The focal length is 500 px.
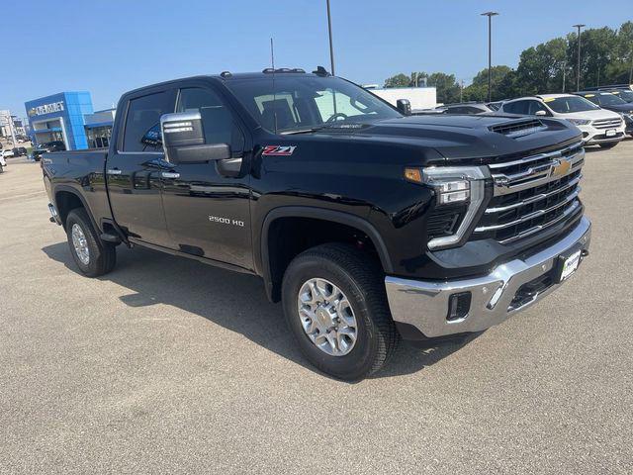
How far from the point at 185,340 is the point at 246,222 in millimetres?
1198

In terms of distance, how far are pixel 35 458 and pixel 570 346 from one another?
3327mm

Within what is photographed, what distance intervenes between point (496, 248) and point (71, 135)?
155 feet

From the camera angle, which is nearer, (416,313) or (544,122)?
(416,313)

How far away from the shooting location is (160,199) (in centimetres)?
430

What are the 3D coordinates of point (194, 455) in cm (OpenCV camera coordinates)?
(-64, 114, 265)

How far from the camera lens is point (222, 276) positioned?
5.56 metres

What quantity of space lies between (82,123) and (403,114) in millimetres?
46032

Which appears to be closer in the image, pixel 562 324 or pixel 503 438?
pixel 503 438

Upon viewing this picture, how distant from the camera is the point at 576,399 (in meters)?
2.83

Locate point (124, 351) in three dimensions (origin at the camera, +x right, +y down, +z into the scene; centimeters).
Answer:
(-150, 89, 393)

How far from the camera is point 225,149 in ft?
11.0

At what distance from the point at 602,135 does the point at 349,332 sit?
13706 mm

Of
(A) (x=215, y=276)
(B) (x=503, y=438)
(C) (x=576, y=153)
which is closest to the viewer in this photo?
(B) (x=503, y=438)

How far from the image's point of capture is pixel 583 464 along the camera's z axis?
2346mm

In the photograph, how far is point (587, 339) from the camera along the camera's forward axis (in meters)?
3.47

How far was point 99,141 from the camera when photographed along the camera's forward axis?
711 centimetres

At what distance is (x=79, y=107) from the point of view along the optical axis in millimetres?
44000

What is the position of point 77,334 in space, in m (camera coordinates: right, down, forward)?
(-2.05, 0.84, 4.33)

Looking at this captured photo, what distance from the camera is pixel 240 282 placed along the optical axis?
209 inches

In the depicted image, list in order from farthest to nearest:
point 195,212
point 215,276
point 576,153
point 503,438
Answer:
point 215,276 → point 195,212 → point 576,153 → point 503,438

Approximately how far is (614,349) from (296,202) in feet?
7.53

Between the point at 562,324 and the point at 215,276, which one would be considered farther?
the point at 215,276
